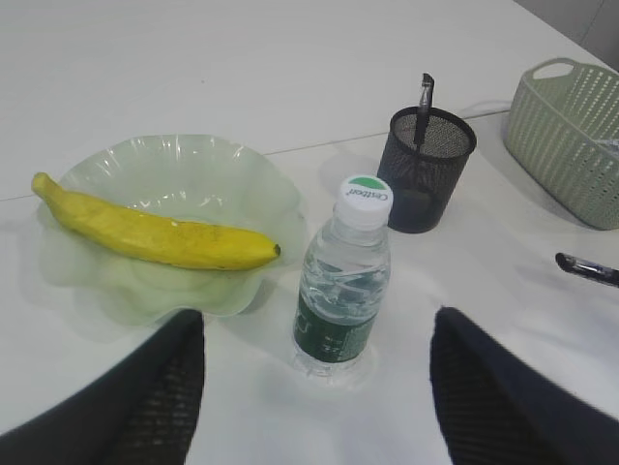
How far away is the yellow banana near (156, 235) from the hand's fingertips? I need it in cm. 32.6 cm
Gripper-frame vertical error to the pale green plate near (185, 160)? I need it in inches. 1.9 in down
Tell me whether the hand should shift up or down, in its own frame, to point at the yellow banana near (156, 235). down
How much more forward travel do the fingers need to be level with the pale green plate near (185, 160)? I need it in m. 0.373 m
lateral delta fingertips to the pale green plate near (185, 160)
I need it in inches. 5.2 in to the left
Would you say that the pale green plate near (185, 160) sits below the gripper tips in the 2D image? no
